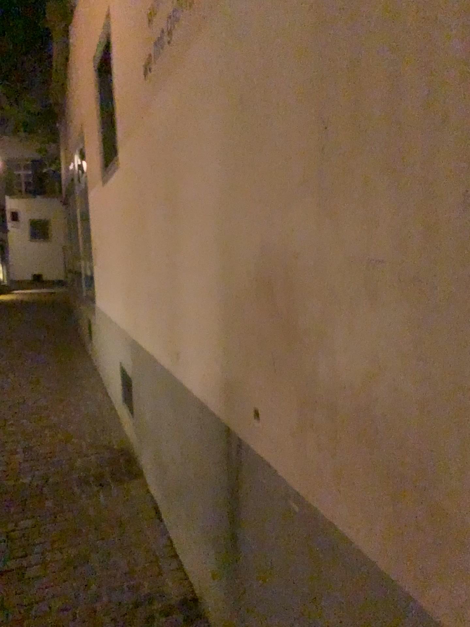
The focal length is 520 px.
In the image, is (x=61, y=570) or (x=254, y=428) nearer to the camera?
(x=254, y=428)

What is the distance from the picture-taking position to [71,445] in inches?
161

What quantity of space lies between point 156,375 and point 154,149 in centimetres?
117

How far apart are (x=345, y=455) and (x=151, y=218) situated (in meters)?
2.02

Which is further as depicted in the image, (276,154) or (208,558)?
(208,558)

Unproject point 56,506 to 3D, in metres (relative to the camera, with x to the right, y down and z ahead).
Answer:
(-1.06, 1.19, 3.12)

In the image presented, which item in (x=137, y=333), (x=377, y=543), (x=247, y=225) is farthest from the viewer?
(x=137, y=333)

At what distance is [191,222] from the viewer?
6.68ft

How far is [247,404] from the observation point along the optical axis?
1.56 m

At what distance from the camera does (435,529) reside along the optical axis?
0.78 meters

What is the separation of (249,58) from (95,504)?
2663mm

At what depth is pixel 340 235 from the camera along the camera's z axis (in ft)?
3.25

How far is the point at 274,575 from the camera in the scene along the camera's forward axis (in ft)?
4.66

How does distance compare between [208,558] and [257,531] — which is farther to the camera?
[208,558]

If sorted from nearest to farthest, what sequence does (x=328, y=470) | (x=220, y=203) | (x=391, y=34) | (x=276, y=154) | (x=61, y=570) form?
(x=391, y=34)
(x=328, y=470)
(x=276, y=154)
(x=220, y=203)
(x=61, y=570)

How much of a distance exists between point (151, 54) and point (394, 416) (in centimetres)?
229

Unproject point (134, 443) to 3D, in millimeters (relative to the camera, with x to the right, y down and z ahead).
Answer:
(-756, 1040, 3992)

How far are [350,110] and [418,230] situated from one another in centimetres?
29

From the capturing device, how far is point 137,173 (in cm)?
316

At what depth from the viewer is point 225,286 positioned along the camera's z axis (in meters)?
1.68

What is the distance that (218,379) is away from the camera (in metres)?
1.83

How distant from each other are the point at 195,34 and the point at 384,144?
1299 mm

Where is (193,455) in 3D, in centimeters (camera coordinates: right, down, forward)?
(-17, 63, 224)
